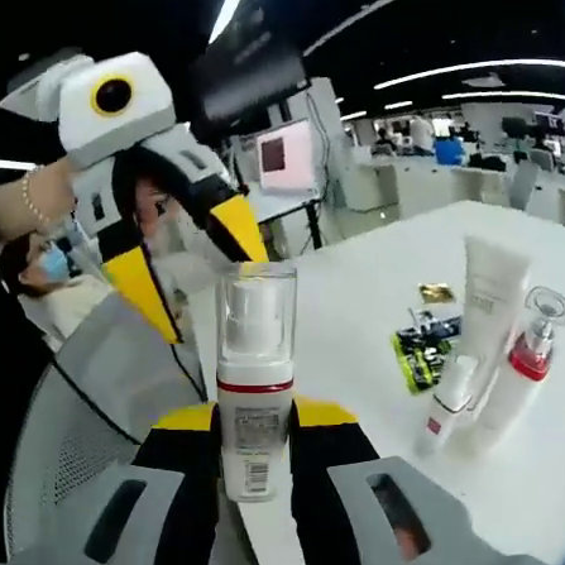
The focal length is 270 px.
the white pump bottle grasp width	2.7 cm
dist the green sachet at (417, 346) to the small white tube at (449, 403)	18.1 cm
